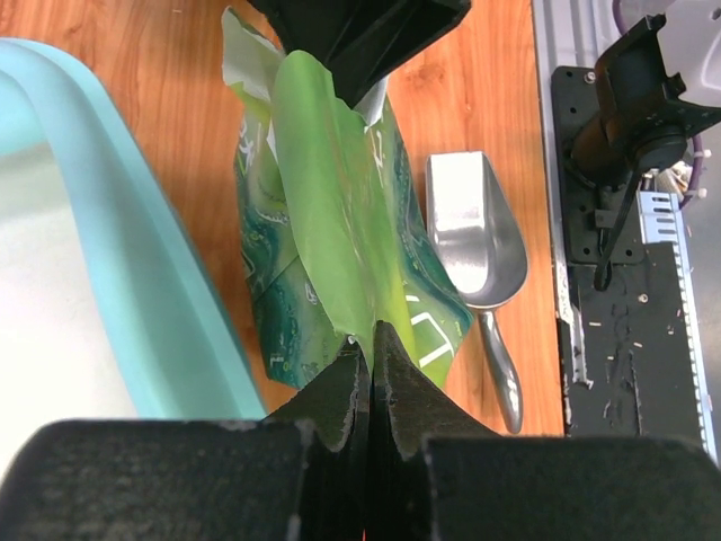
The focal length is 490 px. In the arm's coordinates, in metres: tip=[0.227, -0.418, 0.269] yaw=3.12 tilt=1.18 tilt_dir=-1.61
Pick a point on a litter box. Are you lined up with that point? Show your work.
Litter box: pixel (61, 321)
Spot straight below the gripper: (372, 332)
Gap right in the image ≈ -0.233 m
Gap up in the image ≈ 0.044 m
Image right, in the arm's axes = (cos(yaw), sin(yaw)) = (cos(3.12), sin(3.12)) = (-1.000, 0.022)
Image up, in the arm's axes = (-sin(yaw), cos(yaw)) = (-0.022, -1.000)
Move = gap right * image right + gap up * image up = -0.233 * (-1.000, 0.022) + 0.044 * (-0.022, -1.000) = (0.232, -0.049) m
Target = tip + move = (0.227, -0.418) + (0.232, -0.049) = (0.459, -0.467) m
Length of the move = sqrt(0.232^2 + (-0.049)^2) = 0.237 m
Lined up (within 0.02 m)? 0.237 >= 0.02, so no
